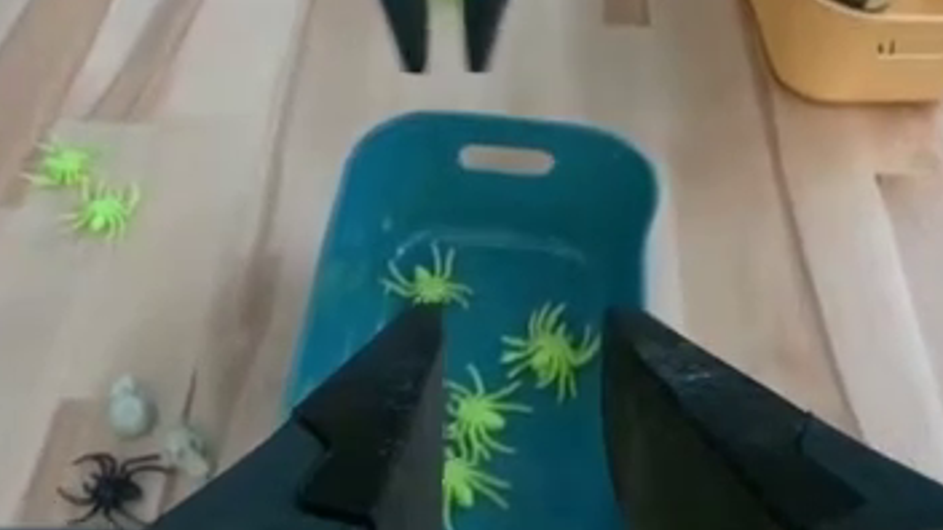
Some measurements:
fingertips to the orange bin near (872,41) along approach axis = 255 millimetres
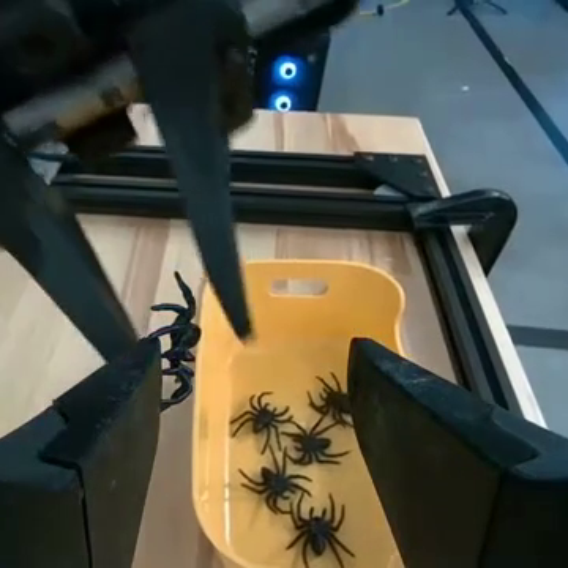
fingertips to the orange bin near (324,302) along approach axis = 170 millimetres
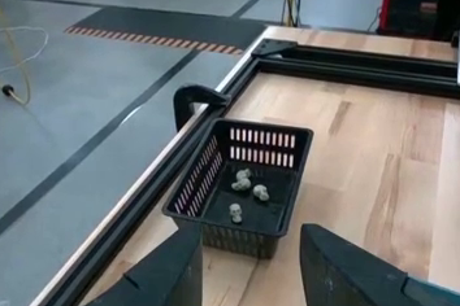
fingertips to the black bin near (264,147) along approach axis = 354 millimetres
